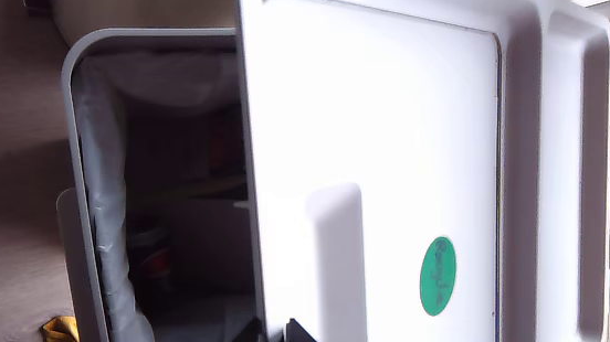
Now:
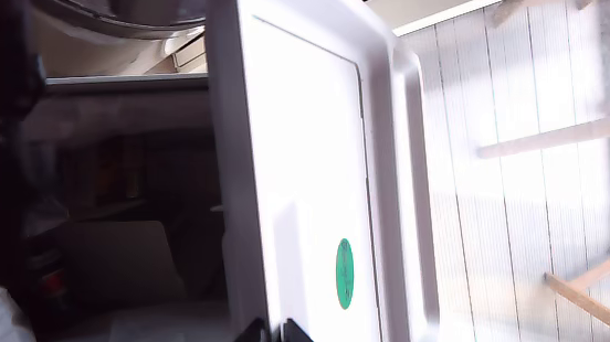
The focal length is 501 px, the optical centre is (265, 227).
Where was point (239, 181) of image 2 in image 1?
moved
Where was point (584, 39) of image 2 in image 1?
out of view
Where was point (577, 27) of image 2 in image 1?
out of view
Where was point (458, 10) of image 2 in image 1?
out of view
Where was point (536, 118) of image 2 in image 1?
out of view
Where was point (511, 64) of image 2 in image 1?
out of view
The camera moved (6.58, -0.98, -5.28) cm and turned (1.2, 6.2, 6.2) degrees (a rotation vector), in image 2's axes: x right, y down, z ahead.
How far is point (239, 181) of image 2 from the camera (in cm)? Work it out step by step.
Same point in image 1: it moved, so can't triangulate
Depth: about 12.6 cm
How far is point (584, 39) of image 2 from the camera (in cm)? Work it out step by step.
Same point in image 1: out of view, so can't triangulate
Depth: about 45.9 cm
